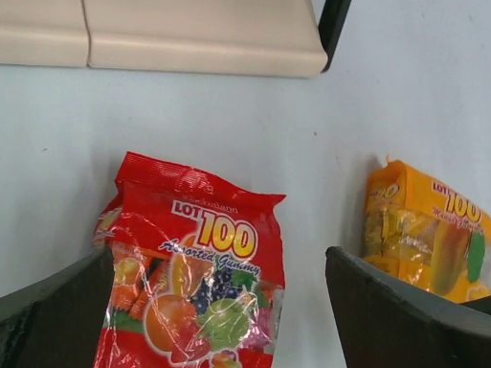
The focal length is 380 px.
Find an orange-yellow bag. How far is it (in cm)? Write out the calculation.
Pixel: (431, 237)
Edges: (365, 202), (490, 266)
Size in the image = sqrt((490 - 365)**2 + (266 - 202)**2) = 140 px
Physical size ~ 13.8 cm
Depth = focal length * physical size / size in the image = 380 * 13.8 / 140 = 37.5 cm
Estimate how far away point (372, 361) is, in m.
0.103
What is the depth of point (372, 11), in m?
0.459
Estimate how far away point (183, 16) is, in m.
0.305
